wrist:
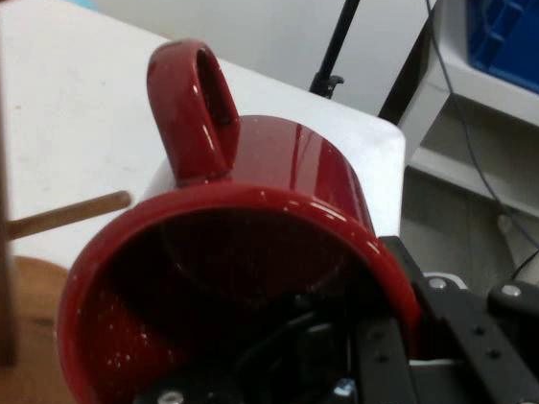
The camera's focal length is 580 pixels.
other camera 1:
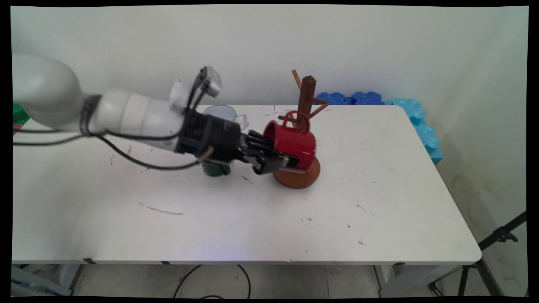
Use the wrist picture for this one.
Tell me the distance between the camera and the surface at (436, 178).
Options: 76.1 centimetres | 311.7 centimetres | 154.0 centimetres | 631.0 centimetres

154.0 centimetres

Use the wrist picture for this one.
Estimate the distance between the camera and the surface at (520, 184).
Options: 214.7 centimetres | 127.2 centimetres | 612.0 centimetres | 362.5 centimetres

127.2 centimetres

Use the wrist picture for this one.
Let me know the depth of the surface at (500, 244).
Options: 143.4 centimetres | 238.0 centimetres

143.4 centimetres

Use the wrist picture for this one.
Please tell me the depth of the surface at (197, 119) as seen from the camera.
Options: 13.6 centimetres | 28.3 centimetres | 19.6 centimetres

13.6 centimetres

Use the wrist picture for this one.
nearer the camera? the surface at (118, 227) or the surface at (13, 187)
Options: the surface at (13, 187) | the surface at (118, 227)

the surface at (118, 227)

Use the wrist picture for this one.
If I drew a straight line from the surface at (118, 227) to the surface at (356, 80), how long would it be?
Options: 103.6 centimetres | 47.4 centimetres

103.6 centimetres

